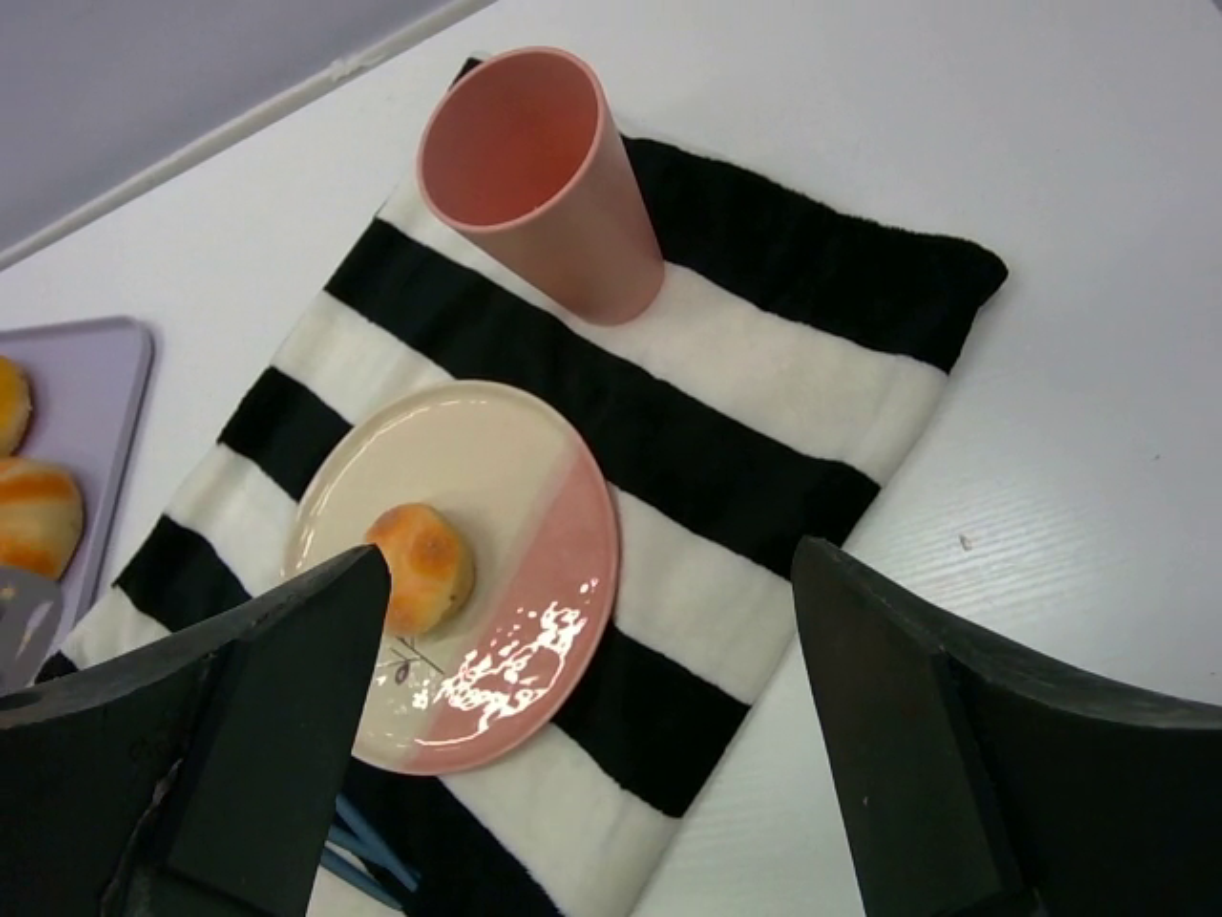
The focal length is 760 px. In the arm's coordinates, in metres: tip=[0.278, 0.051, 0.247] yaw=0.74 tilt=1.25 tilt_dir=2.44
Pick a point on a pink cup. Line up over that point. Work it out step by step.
Pink cup: at (524, 170)
Going straight down, the gripper lands at: (783, 661)
Error right in the image ≈ -0.090 m
Error up in the image ≈ 0.227 m
Image right, in the arm's axes = (cos(yaw), sin(yaw)) = (cos(0.74), sin(0.74)) = (0.738, 0.674)
Image up, in the arm's axes = (-sin(yaw), cos(yaw)) = (-0.674, 0.738)
Move = error right × image right + error up × image up = -0.090 × (0.738, 0.674) + 0.227 × (-0.674, 0.738) = (-0.219, 0.107) m
Target = tip + move = (0.278, 0.051) + (-0.219, 0.107) = (0.059, 0.158) m
Distance to move = √((-0.219)² + 0.107²) = 0.244 m
Lined up before the move (within 0.02 m)? 0.244 ≥ 0.02, so no
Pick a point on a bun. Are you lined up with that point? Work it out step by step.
Bun: at (430, 562)
Going straight down, the gripper lands at: (783, 661)
Error right in the image ≈ -0.160 m
Error up in the image ≈ 0.050 m
Image right, in the arm's axes = (cos(yaw), sin(yaw)) = (cos(0.74), sin(0.74)) = (0.738, 0.674)
Image up, in the arm's axes = (-sin(yaw), cos(yaw)) = (-0.674, 0.738)
Move = error right × image right + error up × image up = -0.160 × (0.738, 0.674) + 0.050 × (-0.674, 0.738) = (-0.152, -0.071) m
Target = tip + move = (0.278, 0.051) + (-0.152, -0.071) = (0.126, -0.020) m
Distance to move = √((-0.152)² + (-0.071)²) = 0.168 m
Lined up (within 0.02 m)? 0.168 ≥ 0.02, so no
